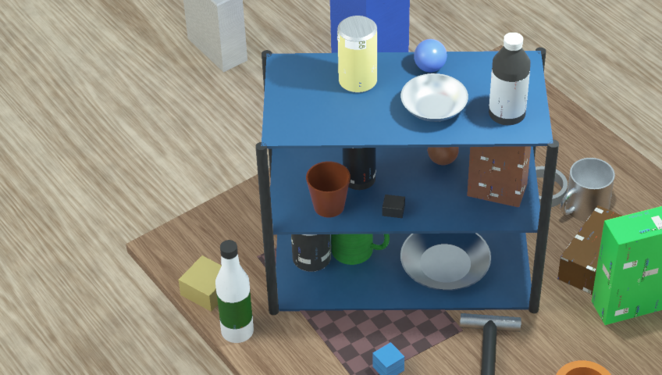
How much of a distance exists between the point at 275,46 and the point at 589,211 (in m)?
2.046

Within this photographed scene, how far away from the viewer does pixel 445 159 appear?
271.0 cm

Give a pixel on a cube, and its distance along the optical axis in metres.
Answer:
[388,360], 2.654 metres

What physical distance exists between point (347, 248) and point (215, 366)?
45.97 inches

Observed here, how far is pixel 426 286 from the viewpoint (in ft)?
9.145

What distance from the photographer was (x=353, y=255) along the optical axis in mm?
2842

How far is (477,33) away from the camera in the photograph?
480.1cm

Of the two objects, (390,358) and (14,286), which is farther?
(14,286)

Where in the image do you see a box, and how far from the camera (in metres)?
(201,283), 2.784 metres

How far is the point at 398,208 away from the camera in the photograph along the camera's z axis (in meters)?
2.638

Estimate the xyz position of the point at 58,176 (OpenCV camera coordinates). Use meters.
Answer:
(-0.800, -0.033, 4.392)

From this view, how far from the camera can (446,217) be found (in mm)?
2652

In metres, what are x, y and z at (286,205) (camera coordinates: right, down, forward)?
(-0.080, 0.033, 2.680)

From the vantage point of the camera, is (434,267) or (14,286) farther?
(14,286)

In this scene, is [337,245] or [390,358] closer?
[390,358]

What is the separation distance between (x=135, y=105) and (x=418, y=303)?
2019mm

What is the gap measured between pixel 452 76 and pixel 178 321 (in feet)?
5.351

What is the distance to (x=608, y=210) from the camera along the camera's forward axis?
2863 millimetres

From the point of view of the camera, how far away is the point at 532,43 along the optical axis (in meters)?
4.761
